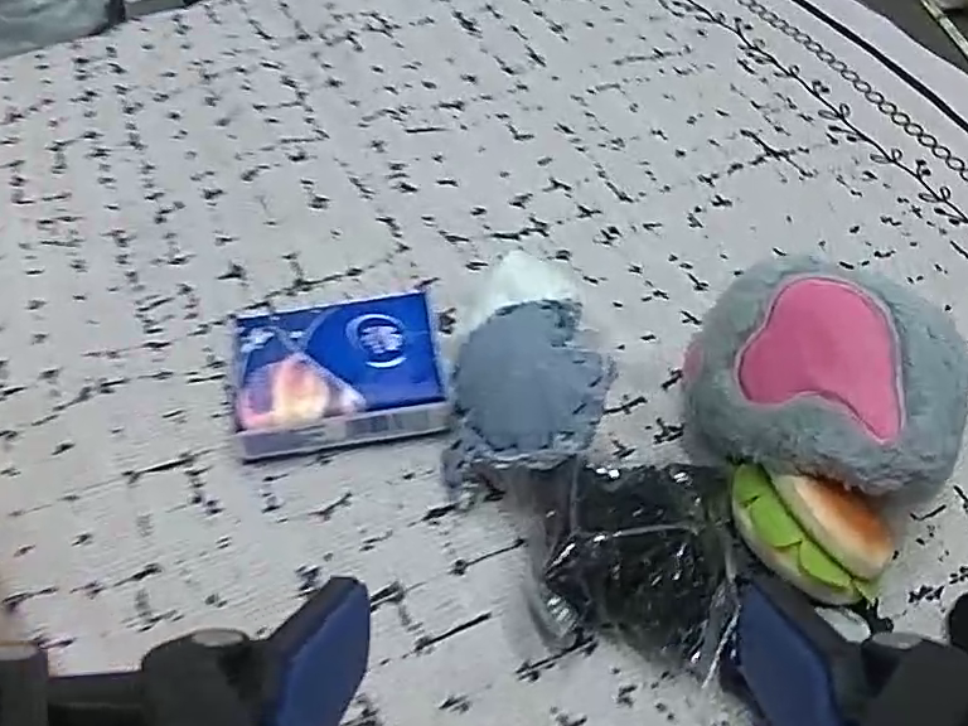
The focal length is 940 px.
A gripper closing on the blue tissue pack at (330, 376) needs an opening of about 7.2 cm.
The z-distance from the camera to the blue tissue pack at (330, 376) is 31.1 cm.
